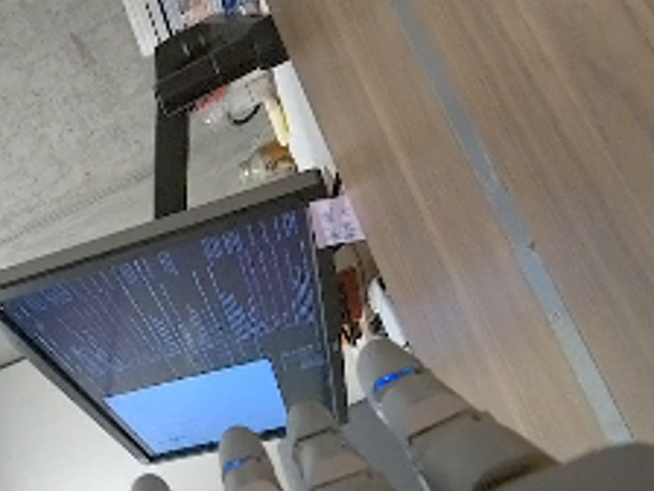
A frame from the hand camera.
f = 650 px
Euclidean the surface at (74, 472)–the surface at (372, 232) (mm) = 2073
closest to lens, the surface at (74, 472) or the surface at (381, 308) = surface at (381, 308)
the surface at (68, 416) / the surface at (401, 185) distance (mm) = 2207
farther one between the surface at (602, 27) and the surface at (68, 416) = surface at (68, 416)
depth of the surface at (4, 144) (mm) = 1444
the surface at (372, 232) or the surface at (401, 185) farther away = surface at (372, 232)
